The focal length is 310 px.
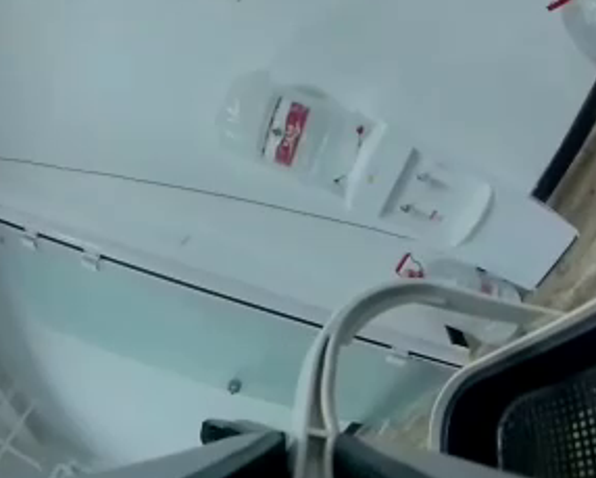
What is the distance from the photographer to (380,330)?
117.3cm

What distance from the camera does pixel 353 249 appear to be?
50.11 inches

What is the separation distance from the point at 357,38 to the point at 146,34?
71.1 centimetres

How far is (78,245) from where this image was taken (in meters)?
1.140

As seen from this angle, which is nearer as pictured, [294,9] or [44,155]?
[294,9]

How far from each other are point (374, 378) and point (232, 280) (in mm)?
764

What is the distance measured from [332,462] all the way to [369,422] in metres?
1.785

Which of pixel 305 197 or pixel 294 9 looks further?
pixel 305 197

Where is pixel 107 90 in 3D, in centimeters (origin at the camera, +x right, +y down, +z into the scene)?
(-72.3, -57.4, 108.7)

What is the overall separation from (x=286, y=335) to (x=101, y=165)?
105.0 cm

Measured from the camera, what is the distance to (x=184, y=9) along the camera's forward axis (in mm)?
937

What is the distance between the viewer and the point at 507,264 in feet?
3.107

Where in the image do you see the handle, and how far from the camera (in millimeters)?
(324, 383), 102 millimeters

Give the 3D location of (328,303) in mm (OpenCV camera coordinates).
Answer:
(117, 253, 1213)

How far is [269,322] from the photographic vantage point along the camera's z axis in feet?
3.935

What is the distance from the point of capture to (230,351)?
139.4cm

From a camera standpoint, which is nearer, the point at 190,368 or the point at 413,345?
the point at 413,345

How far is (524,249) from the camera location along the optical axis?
0.911 m
